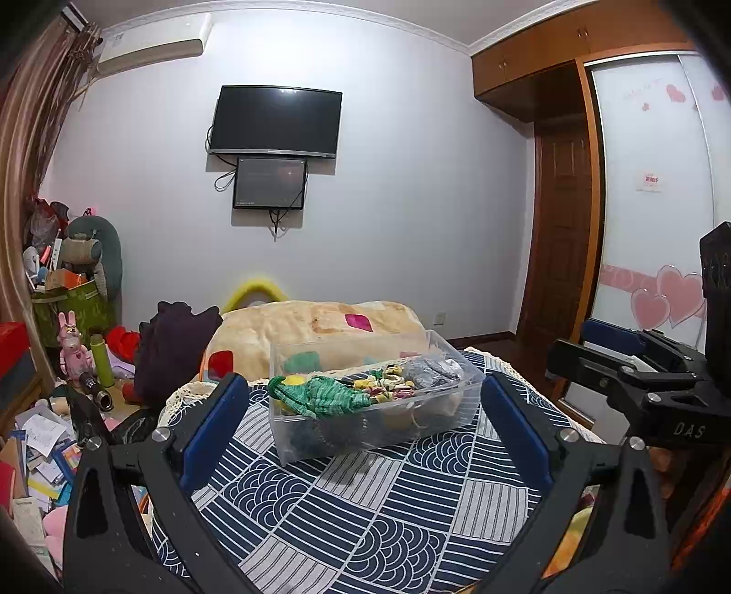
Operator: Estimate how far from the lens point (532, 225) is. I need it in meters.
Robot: 2.114 m
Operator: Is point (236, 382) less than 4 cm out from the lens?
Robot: no
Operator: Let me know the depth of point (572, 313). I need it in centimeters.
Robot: 171.7 cm
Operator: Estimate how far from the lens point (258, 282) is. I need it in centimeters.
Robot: 154.5 cm
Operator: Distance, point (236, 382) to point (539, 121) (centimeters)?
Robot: 284.4 cm
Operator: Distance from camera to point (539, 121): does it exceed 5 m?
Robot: no
